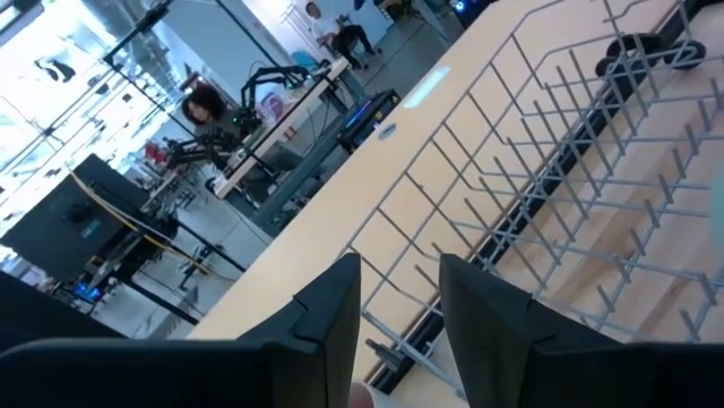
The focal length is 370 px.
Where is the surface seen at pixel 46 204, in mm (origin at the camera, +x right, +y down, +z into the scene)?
(-1802, -16, 2050)

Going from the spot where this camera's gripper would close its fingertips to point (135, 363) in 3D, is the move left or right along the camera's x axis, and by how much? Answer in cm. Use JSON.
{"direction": "left", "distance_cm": 3.2}

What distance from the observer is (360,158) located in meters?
1.158

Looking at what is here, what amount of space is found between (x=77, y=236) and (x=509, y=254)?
2.477 metres

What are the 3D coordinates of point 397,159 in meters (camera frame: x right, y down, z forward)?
(0.083, -0.125, 0.958)

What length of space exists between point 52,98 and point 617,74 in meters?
4.284

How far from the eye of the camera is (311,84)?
2354 millimetres

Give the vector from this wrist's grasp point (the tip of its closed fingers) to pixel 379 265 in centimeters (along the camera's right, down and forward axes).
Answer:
(1.6, 9.0, 57.7)

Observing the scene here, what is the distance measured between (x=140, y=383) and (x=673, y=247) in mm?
469

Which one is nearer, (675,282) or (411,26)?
(675,282)

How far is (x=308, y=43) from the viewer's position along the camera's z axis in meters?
4.655

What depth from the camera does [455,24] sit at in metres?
3.350

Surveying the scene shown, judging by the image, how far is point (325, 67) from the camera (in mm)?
2427

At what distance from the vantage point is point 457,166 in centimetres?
73.8

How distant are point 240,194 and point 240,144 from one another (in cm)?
40.2

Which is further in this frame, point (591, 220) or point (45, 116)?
point (45, 116)

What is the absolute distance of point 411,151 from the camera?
93.6 centimetres

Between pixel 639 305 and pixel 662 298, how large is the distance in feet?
0.064

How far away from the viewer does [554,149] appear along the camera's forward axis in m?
0.563

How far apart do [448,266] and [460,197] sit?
571mm

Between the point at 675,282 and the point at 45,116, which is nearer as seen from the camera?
the point at 675,282

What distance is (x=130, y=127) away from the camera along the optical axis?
3.473 meters

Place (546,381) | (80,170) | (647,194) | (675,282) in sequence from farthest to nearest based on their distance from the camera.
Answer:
(80,170)
(647,194)
(675,282)
(546,381)

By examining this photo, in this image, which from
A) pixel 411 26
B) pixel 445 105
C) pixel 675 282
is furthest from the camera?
pixel 411 26

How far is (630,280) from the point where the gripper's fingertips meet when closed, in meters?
0.375

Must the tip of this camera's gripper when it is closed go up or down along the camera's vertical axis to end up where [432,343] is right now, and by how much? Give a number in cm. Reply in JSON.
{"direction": "down", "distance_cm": 16.0}

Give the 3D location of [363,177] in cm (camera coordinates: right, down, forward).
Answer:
(-0.6, -8.4, 103.0)
